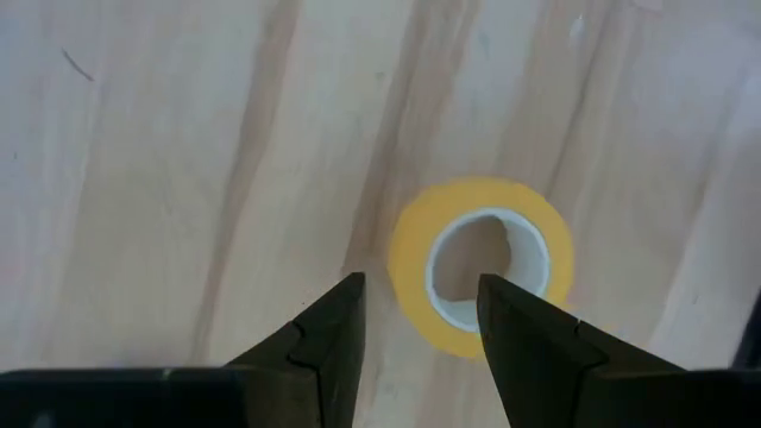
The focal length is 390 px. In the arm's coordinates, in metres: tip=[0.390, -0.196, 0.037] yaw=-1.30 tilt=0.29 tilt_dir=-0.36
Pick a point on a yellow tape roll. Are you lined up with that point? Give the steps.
Yellow tape roll: at (464, 201)
Spot straight below the gripper: (404, 270)
Error right in the image ≈ 0.018 m
Error up in the image ≈ 0.023 m
Image right, in the arm's axes = (cos(yaw), sin(yaw)) = (cos(-1.30), sin(-1.30)) = (0.267, -0.964)
Image up, in the arm's axes = (-sin(yaw), cos(yaw)) = (0.964, 0.267)
Move = error right · image right + error up · image up = 0.018 · (0.267, -0.964) + 0.023 · (0.964, 0.267) = (0.027, -0.011) m
New position = tip + move = (0.390, -0.196) + (0.027, -0.011) = (0.417, -0.207) m
Length of the move = √(0.027² + (-0.011)²) = 0.029 m
Lined up (within 0.02 m)? 0.029 ≥ 0.02, so no
